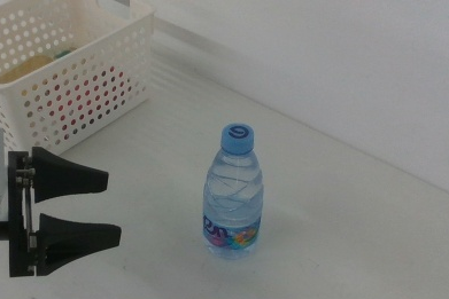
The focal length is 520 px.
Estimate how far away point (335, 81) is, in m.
0.708
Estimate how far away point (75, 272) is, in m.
0.586
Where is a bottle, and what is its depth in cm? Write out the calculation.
Position in the image: (233, 187)
Endpoints: (204, 191), (262, 191)
Size in pixels = 262 - 204 = 58 px
Real size: about 5.8 cm
Depth = focal length * real size / size in pixels = 520 * 5.8 / 58 = 52.0 cm
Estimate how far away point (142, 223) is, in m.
0.634
